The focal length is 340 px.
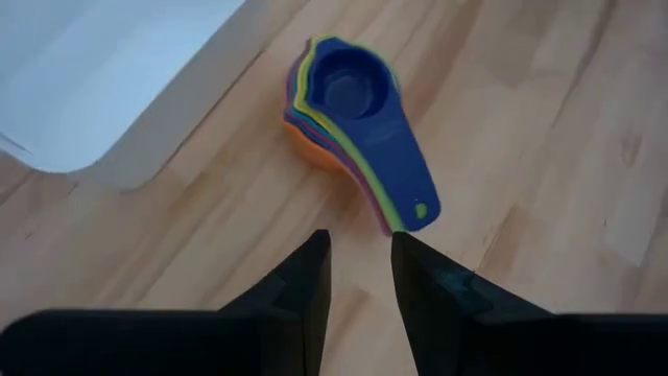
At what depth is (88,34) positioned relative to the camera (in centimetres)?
25.9

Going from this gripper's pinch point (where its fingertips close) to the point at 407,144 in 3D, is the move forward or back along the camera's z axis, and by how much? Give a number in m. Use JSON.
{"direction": "forward", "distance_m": 0.104}

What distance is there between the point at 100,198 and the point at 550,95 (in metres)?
0.406

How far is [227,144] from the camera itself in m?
0.265

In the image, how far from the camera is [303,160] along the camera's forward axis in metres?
0.273

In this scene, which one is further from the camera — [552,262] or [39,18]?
[552,262]

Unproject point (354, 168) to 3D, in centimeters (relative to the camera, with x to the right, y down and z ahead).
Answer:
(1.1, -1.4, 21.2)

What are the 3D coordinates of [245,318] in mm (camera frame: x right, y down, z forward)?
(-9, 13, 35)

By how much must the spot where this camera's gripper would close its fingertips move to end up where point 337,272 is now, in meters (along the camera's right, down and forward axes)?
(-0.009, 0.043, 0.149)

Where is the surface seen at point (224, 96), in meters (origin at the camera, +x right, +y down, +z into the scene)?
(-0.090, -0.077, 0.273)

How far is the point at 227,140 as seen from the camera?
0.265 metres

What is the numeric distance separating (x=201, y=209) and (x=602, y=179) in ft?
1.197

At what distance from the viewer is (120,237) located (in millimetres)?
237

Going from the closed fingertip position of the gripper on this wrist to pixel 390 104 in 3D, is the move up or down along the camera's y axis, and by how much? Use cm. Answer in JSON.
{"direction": "up", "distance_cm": 7.4}

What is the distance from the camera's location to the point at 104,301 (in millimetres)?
226

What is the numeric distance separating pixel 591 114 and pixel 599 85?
0.039 m

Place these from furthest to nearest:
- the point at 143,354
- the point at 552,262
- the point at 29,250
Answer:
1. the point at 552,262
2. the point at 29,250
3. the point at 143,354

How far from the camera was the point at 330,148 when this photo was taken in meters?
0.217

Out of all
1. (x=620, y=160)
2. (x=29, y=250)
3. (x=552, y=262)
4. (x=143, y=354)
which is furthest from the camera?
(x=620, y=160)

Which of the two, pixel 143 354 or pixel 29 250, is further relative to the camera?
pixel 29 250

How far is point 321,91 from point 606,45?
1.138ft

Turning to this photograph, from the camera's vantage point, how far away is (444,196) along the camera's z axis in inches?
11.34

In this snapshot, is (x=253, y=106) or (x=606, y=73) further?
(x=606, y=73)

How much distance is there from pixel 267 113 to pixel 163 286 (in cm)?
15.2

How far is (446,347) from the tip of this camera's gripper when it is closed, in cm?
4.5

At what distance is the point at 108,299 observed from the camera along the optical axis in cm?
22.7

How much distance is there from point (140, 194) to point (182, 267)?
0.062 meters
